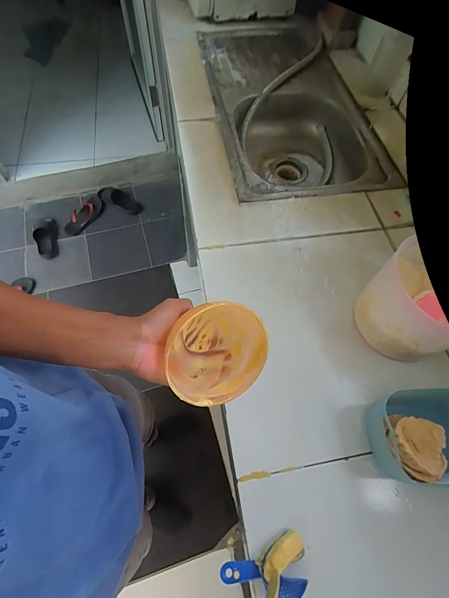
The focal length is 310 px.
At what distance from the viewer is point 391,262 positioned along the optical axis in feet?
1.53

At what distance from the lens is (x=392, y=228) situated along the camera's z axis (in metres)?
0.66

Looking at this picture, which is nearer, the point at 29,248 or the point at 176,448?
the point at 176,448

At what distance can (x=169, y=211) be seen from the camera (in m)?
1.69

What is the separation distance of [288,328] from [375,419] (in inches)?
7.49

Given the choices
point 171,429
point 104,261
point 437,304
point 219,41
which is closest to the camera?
point 437,304

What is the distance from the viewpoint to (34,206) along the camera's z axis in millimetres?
1696

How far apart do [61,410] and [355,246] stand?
1.919 ft

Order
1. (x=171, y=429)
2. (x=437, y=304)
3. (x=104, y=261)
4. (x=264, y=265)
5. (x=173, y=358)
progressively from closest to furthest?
(x=173, y=358), (x=437, y=304), (x=264, y=265), (x=171, y=429), (x=104, y=261)

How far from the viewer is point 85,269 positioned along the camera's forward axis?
5.061ft

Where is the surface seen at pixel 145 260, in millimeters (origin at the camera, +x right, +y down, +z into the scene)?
(-396, -195, 1547)

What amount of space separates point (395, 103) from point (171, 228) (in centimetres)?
107.1

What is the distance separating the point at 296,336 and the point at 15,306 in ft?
1.36

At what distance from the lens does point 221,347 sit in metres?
0.42

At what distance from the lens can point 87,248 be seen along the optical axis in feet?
5.13

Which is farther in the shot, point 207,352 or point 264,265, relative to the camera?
point 264,265

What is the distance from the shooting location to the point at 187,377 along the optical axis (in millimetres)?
382

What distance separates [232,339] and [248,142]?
2.284 ft

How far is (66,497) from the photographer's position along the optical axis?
0.953 feet

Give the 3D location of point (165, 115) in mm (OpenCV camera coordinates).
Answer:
(-292, -910, 1522)

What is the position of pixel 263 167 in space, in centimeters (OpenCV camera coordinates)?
(11.3, -38.1, 88.6)

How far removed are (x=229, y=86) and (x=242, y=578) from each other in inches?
41.25

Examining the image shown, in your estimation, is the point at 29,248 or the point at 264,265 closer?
the point at 264,265
